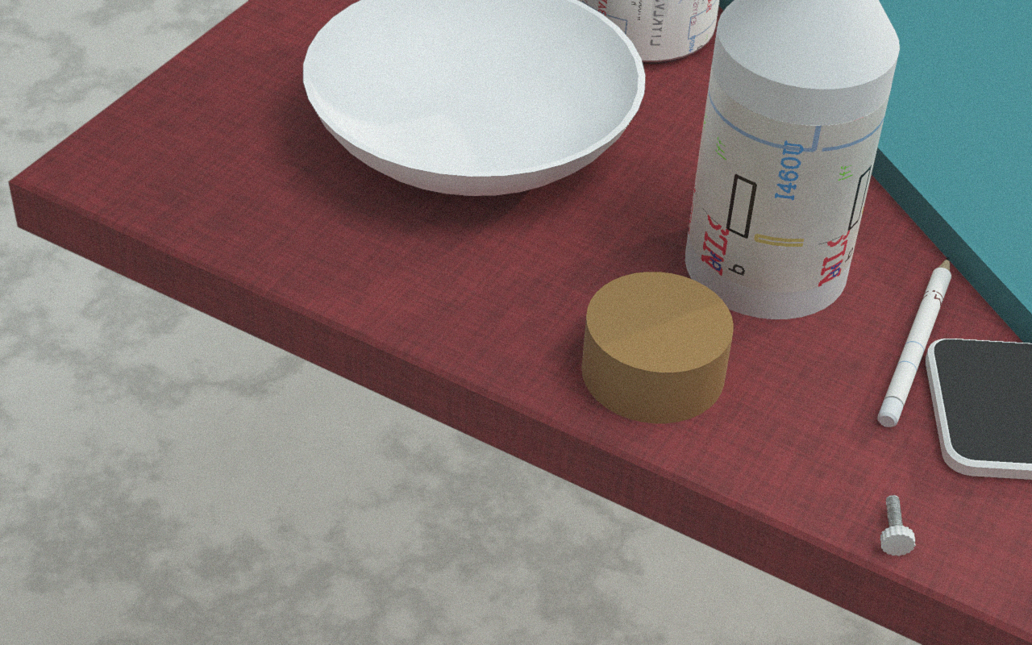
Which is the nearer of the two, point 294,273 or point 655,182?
point 294,273

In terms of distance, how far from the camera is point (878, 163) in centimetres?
77.7

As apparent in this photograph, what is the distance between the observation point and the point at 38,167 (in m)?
0.765

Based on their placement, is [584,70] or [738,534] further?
[584,70]

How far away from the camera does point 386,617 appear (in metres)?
1.376

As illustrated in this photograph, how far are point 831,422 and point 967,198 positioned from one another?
158 millimetres

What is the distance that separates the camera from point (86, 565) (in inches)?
55.17

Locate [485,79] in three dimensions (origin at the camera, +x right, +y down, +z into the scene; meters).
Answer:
(-0.014, -0.115, 0.820)

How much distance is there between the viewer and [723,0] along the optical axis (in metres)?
0.876

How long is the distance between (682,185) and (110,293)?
97.8 cm

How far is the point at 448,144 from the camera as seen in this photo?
78.2 cm

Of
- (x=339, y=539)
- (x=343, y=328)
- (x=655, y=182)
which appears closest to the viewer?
(x=343, y=328)

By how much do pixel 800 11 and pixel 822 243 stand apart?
3.99 inches

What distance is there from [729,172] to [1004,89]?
225mm

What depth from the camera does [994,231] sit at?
0.754m

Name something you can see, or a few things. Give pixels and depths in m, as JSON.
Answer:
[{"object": "pen", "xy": [914, 346], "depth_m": 0.692}, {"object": "bowl", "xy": [474, 89], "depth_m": 0.813}]

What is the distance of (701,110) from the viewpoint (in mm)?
815

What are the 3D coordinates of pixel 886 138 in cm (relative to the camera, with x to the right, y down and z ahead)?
(17.1, -8.5, 80.0)
